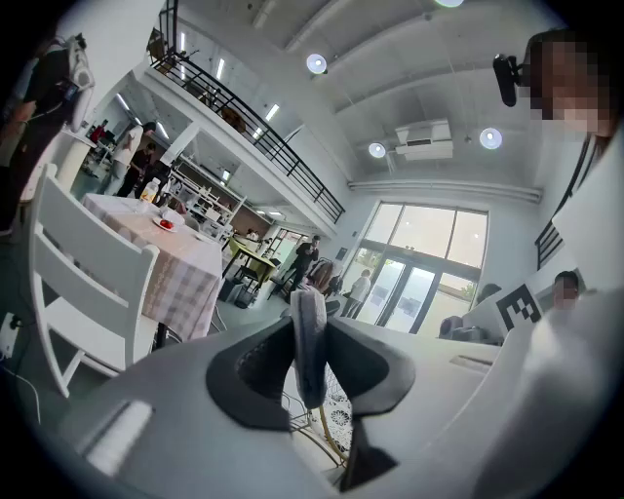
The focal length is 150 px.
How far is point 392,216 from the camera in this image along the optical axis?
14.696 ft

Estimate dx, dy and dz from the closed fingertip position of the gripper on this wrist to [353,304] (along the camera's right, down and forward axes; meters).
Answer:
(1.008, 1.354, 3.258)

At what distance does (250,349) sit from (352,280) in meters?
4.56

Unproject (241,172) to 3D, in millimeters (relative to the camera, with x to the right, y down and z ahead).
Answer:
(-2229, -2350, 4126)

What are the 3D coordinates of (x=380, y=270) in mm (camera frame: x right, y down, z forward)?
(1976, 677, 3953)

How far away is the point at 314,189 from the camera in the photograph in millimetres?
4642

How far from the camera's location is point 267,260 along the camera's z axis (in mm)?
2239

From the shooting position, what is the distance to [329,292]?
159.74 inches

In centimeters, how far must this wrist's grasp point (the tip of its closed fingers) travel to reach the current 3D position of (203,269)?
58.4

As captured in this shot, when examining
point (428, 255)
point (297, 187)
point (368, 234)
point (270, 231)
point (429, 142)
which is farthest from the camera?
point (270, 231)

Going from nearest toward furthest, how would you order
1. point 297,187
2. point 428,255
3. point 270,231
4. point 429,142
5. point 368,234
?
1. point 429,142
2. point 428,255
3. point 297,187
4. point 368,234
5. point 270,231

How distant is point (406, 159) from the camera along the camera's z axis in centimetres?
372.7

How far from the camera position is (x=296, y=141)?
401.9 cm

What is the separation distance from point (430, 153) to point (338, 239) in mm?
3807

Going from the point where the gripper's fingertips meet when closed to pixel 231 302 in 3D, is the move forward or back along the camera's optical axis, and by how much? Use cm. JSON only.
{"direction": "forward", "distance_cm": 169.1}

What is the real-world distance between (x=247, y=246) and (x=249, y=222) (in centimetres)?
433.3

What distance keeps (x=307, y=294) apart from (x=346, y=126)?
587.7cm

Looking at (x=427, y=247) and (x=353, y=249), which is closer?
(x=427, y=247)

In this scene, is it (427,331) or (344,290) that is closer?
(427,331)

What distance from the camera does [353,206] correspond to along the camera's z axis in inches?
213.66

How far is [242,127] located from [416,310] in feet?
20.76

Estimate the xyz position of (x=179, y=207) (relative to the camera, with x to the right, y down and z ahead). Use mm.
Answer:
(-3582, -1085, 3142)

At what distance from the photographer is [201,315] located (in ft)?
1.63

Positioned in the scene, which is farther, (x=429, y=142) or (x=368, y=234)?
(x=368, y=234)

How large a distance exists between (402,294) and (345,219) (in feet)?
10.54

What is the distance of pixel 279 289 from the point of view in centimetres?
322.4

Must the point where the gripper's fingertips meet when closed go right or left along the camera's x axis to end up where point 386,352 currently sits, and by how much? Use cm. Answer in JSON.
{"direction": "right", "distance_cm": 2.5}
